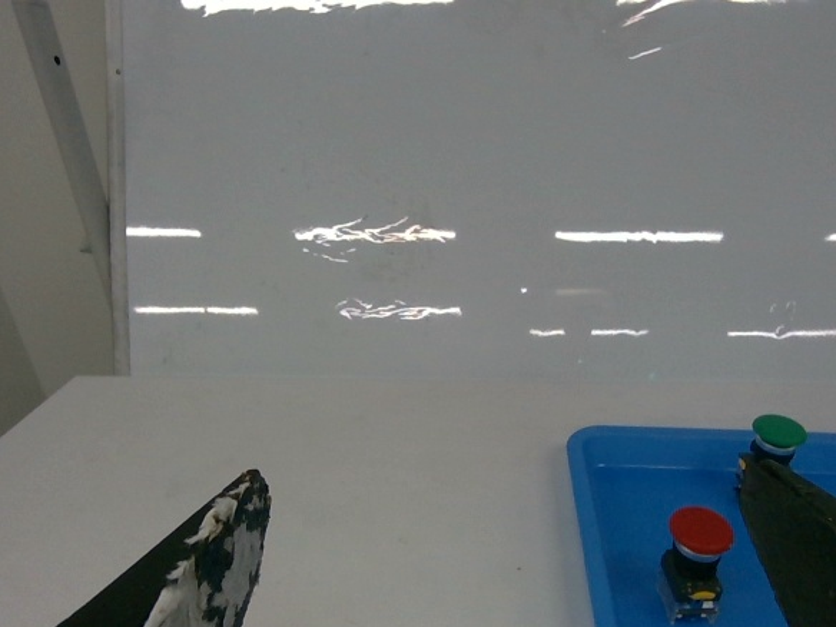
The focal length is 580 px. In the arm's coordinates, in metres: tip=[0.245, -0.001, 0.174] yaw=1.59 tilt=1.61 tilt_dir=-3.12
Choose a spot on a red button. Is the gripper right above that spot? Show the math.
Red button: pixel (697, 560)
Going straight down, the gripper lands: below the picture
Offset right in the picture ≈ 0.141 m
Offset up in the picture ≈ 0.169 m
Picture right, in the arm's axes = (cos(yaw), sin(yaw)) = (cos(1.59), sin(1.59)) = (-0.019, 1.000)
Picture up, in the arm's axes = (-sin(yaw), cos(yaw)) = (-1.000, -0.019)
Move = offset right * picture right + offset up * picture up = 0.141 * (-0.019, 1.000) + 0.169 * (-1.000, -0.019) = (-0.172, 0.138) m
New position = tip + move = (0.245, -0.001) + (-0.172, 0.138) = (0.073, 0.137) m
Distance to move = sqrt((-0.172)^2 + 0.138^2) = 0.221 m
Lined up (within 0.02 m)? 0.221 >= 0.02, so no
